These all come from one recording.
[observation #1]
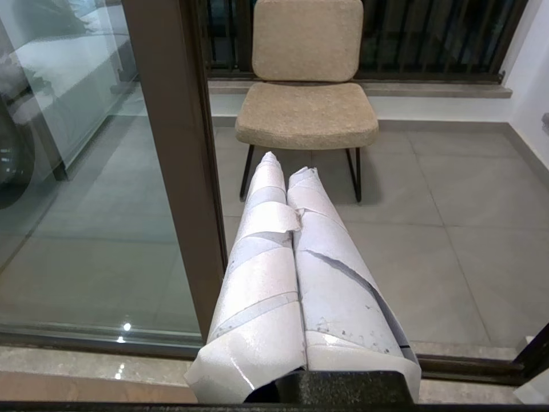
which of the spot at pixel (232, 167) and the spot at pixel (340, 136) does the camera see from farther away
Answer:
The spot at pixel (232, 167).
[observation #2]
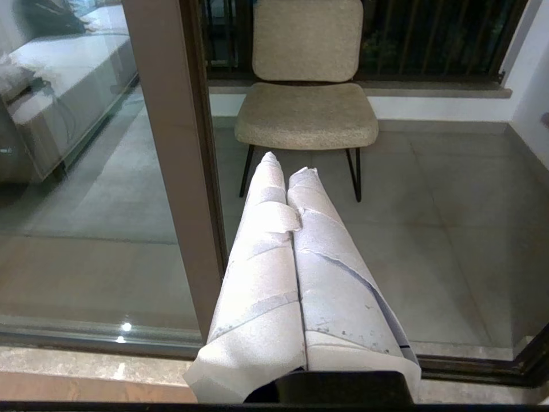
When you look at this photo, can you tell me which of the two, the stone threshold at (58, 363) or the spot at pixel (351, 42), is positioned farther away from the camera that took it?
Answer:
The spot at pixel (351, 42).
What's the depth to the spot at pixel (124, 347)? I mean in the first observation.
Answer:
Approximately 1.20 metres.
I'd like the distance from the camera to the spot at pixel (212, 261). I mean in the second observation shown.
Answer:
Approximately 0.89 metres.
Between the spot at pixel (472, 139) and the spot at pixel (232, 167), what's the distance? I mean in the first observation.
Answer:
Approximately 1.47 metres.
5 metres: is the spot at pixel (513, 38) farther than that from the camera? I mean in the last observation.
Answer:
Nope.
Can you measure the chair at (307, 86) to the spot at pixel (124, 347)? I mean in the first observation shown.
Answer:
Approximately 1.58 metres.
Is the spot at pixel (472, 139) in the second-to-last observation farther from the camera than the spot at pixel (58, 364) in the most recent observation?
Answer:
Yep.
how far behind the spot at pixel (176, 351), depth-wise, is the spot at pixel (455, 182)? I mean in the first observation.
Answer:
Approximately 0.84 metres.
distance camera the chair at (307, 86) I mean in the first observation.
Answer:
Approximately 2.07 metres.
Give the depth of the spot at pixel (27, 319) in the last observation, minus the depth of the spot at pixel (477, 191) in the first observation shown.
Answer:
-0.80 metres.
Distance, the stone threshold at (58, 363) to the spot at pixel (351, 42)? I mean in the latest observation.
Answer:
Approximately 1.92 metres.
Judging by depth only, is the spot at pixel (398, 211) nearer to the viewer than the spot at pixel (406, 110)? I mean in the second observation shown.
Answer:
Yep.
